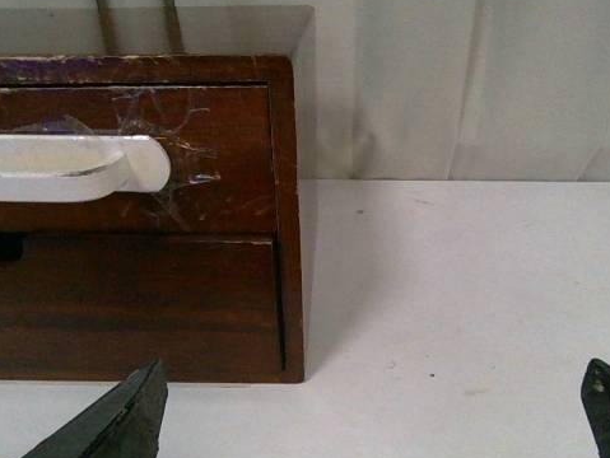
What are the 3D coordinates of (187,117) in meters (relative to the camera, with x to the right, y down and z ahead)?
(-0.058, -0.055, 0.256)

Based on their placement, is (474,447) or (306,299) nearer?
(474,447)

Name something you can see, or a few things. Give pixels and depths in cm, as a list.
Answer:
- pale curtain (525,60): 55.7 cm
- drawer (232,136): 25.9 cm

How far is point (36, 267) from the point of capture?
301 mm

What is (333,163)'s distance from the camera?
0.648 meters

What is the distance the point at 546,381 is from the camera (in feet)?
1.138

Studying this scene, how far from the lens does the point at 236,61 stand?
24.2 centimetres

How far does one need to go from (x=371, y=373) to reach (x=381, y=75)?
356 mm

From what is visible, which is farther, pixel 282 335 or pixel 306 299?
pixel 306 299

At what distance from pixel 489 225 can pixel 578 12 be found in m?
0.239

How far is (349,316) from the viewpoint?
41.9cm

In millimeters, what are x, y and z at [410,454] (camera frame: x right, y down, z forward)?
(64, 137, 296)

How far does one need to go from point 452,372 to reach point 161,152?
0.249 metres

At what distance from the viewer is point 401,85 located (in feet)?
1.913

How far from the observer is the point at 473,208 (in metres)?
0.584

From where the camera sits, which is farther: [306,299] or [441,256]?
[441,256]

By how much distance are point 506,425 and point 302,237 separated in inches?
7.04

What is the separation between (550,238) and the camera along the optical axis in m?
0.520
